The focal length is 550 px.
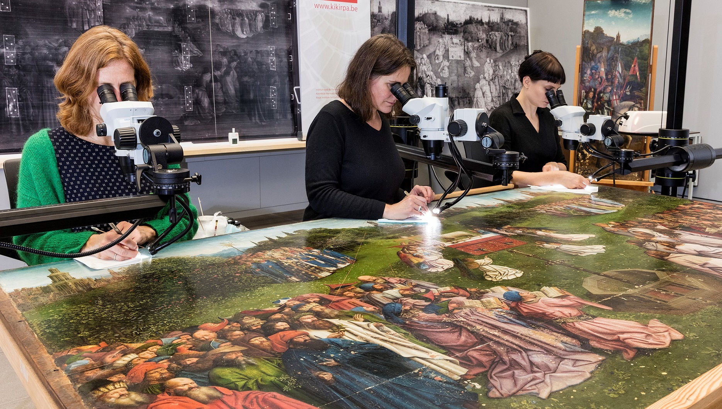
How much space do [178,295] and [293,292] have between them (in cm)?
27

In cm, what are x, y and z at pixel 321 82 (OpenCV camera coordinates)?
(-35, -106, 476)

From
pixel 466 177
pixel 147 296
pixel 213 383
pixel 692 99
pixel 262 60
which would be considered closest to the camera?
pixel 213 383

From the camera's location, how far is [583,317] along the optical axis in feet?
3.74

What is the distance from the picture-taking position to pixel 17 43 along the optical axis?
3.57 metres

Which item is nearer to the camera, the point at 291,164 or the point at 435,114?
the point at 435,114

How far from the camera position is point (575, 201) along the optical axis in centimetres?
232

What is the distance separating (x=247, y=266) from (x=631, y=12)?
465 centimetres

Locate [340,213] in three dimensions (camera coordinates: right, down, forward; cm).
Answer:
(-8, 3, 210)

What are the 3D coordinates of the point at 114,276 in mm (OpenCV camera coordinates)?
(-637, 186, 1410)

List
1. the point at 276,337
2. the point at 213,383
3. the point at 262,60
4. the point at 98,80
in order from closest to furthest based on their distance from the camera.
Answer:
the point at 213,383, the point at 276,337, the point at 98,80, the point at 262,60

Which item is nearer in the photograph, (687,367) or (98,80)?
(687,367)

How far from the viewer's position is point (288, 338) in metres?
1.05

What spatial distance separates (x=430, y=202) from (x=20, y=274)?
147cm

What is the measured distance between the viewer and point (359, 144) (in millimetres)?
2311

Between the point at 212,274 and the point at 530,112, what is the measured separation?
2.33 m

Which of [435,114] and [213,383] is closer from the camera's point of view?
[213,383]

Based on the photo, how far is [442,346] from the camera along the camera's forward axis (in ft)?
3.33

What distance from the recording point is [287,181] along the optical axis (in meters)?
5.03

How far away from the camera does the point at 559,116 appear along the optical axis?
234cm

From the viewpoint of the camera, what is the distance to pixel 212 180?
15.0ft

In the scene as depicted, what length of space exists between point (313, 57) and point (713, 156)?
10.6 ft

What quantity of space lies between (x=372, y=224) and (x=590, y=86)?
396cm
